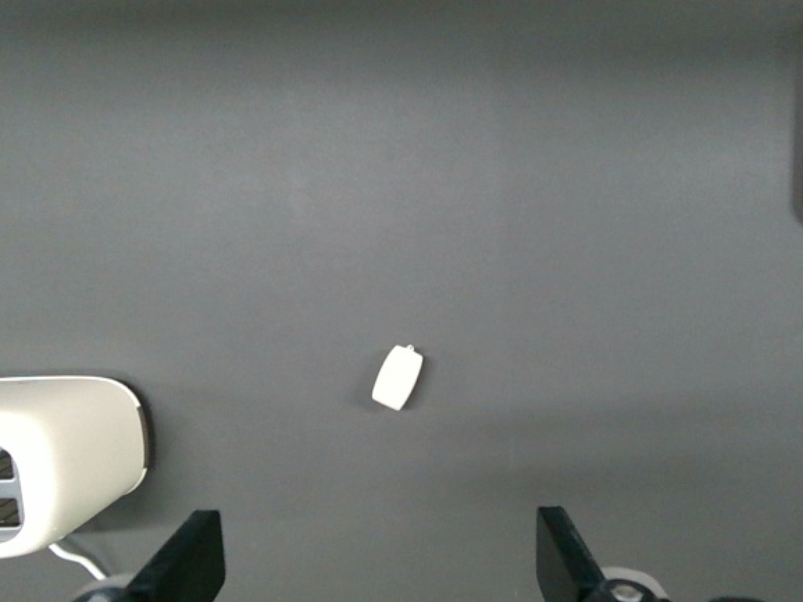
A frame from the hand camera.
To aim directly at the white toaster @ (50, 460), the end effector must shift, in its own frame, down.
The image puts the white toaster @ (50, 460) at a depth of 17.5 inches.
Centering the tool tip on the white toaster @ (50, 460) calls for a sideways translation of 11.6 inches to the left.
